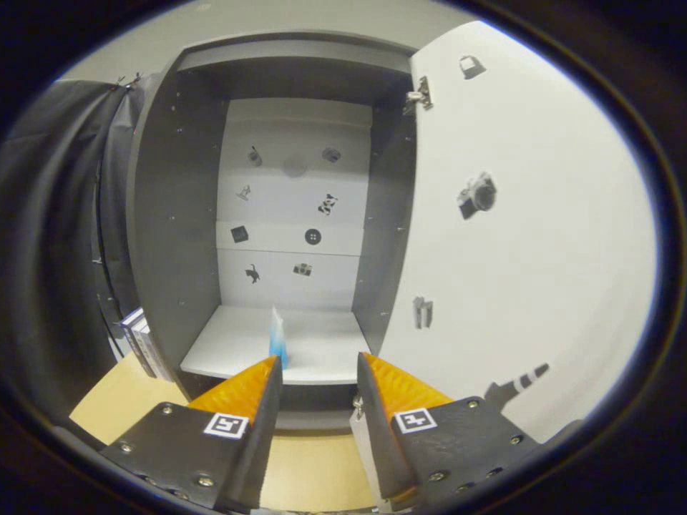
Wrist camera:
Query: From the camera's point of view, how much farther is the spot at pixel (216,288) than the grey cabinet located at (171,214)? Measure in cm.
Result: 22.2cm
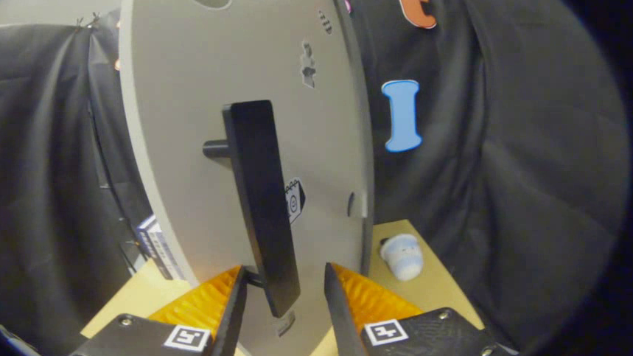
Query: From the camera's point of view, how much farther is the spot at pixel (446,259) than the desk located at (434,290)? Measure in cm.
Result: 55.9cm
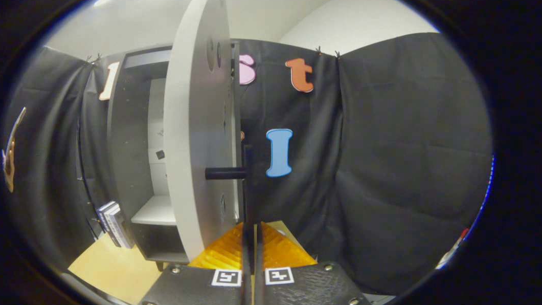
Query: From the camera's point of view, how much farther is the spot at pixel (342,111) than the white shelf located at (155,211)? Measure in cm.
Result: 59.4cm
